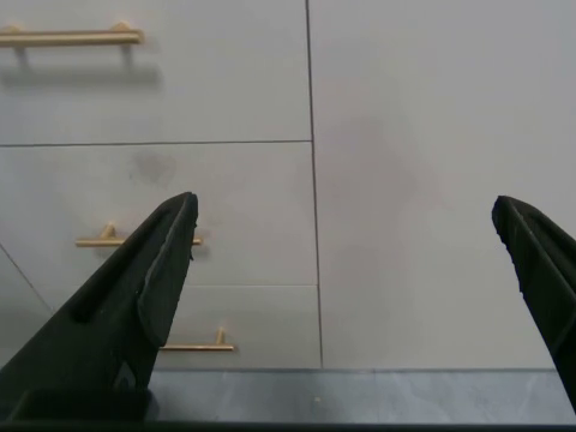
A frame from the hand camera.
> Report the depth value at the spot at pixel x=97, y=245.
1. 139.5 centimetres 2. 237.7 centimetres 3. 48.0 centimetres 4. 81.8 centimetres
3. 48.0 centimetres
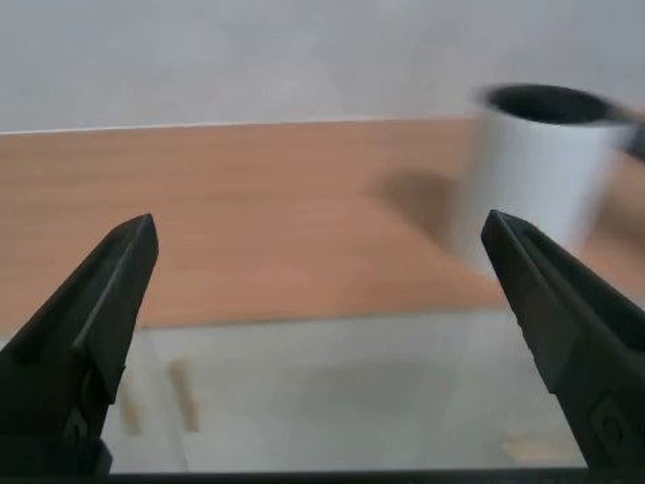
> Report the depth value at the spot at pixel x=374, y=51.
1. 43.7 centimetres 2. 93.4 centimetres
2. 93.4 centimetres
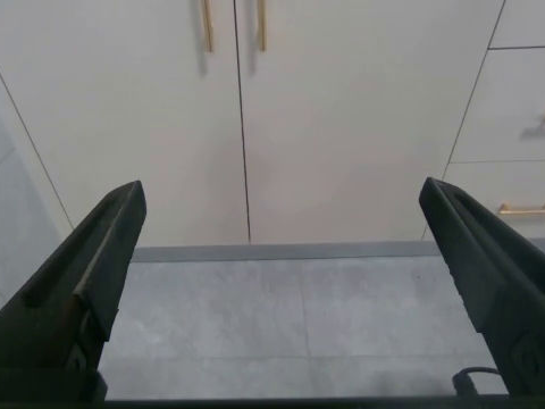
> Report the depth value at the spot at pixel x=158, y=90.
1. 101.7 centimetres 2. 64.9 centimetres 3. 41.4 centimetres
2. 64.9 centimetres
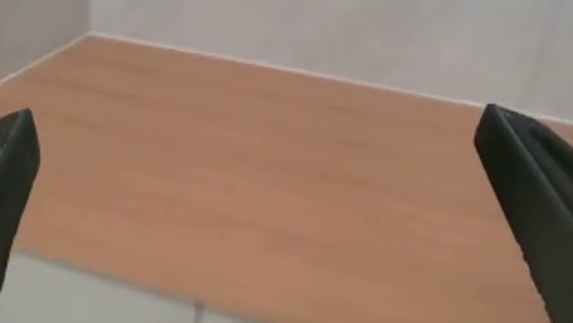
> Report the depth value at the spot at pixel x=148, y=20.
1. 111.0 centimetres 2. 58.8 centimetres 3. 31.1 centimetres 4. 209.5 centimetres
1. 111.0 centimetres
